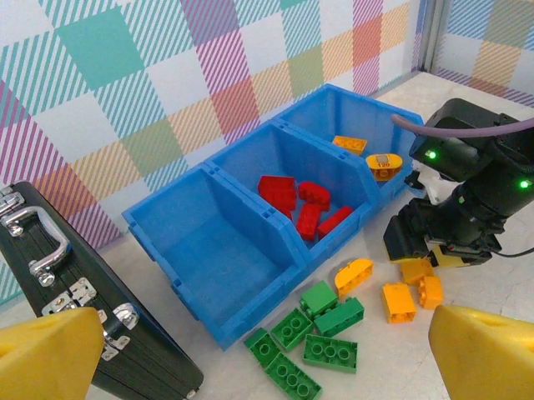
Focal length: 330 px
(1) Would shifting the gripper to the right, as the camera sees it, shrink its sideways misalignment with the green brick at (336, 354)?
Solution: Yes.
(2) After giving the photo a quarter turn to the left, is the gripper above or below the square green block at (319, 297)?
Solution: Below.
